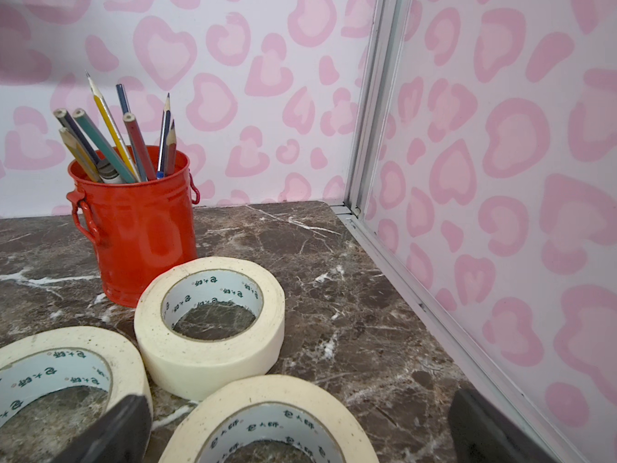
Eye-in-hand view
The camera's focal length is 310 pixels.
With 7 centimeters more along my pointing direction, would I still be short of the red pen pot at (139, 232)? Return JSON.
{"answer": true}

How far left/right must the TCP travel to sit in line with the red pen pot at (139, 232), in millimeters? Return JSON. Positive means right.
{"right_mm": -127}

